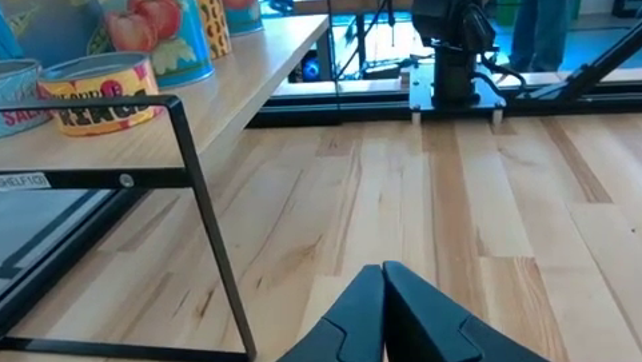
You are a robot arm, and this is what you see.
Tell me the distance from the viewpoint to point x=629, y=164. Roughly 437 mm.
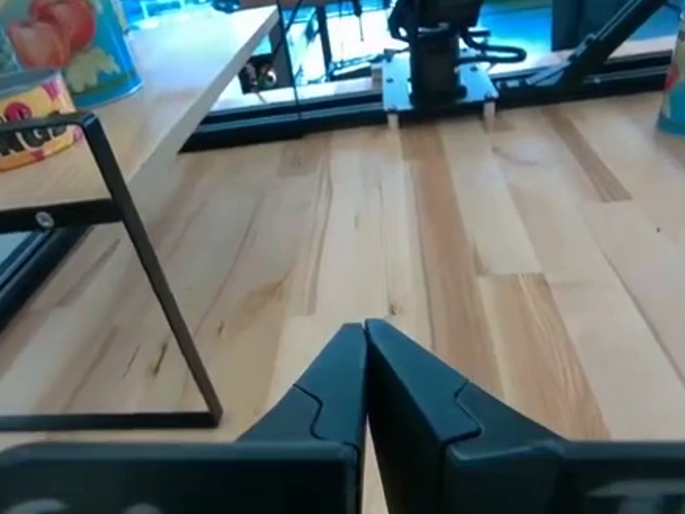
Tell me the distance from the viewpoint to point x=325, y=311. Roughly 347 mm.
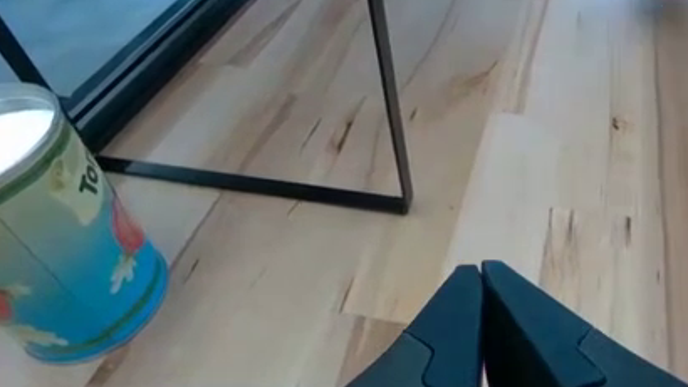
Tell me the distance from the viewpoint to point x=685, y=302. Roughly 209 mm.
